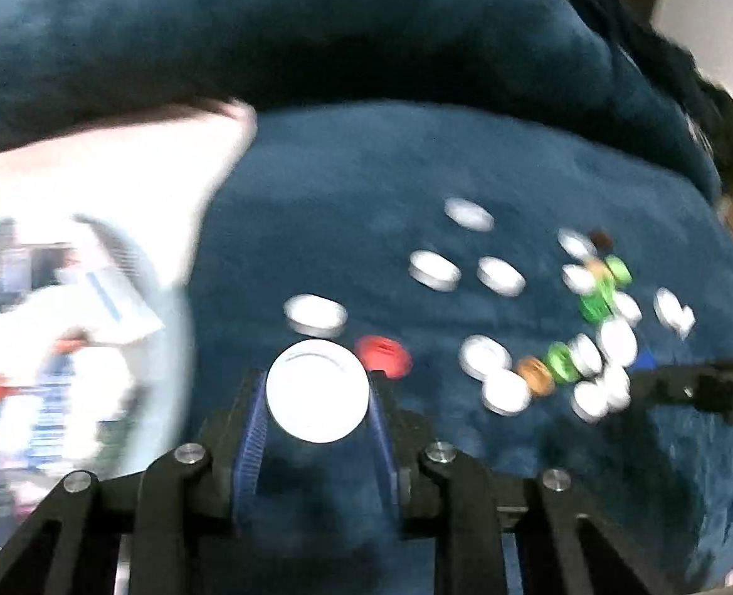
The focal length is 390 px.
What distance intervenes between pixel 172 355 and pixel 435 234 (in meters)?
0.262

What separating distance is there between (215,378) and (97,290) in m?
0.100

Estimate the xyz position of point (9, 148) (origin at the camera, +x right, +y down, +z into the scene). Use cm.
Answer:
(-53.8, -22.7, 36.4)

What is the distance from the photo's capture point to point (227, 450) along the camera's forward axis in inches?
3.11

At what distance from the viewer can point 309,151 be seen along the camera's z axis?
43.7 cm

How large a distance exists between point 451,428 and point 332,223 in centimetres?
20.5

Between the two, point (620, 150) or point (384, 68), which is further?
point (620, 150)

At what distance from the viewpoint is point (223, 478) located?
71mm

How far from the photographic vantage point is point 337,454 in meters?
0.221

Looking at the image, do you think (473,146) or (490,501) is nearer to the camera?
(490,501)

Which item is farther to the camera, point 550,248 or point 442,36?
point 442,36

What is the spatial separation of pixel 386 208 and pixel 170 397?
0.925 feet

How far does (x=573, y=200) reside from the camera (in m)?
0.467

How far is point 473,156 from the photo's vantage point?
0.489m

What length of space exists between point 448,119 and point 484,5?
0.647ft

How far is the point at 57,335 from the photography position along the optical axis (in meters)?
0.140

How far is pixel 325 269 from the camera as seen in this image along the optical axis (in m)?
0.307

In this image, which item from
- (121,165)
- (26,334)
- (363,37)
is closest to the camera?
(26,334)

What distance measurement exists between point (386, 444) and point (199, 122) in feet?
1.680

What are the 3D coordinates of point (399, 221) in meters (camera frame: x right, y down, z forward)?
(0.032, -0.072, 0.364)

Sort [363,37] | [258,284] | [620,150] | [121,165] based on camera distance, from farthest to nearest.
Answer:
1. [620,150]
2. [363,37]
3. [121,165]
4. [258,284]

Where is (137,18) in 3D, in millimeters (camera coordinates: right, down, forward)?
(-275, -351, 323)

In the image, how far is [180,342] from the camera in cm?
17.3
